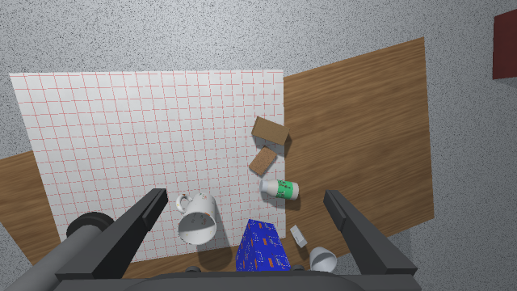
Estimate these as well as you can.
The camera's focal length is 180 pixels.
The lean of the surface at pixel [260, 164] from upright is 90°.
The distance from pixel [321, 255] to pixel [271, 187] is 297 mm.
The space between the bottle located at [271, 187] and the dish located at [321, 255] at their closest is 182 mm.
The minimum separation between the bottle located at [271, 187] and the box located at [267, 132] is 87 mm.
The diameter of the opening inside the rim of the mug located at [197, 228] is 71 mm.
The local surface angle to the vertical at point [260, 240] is 0°.
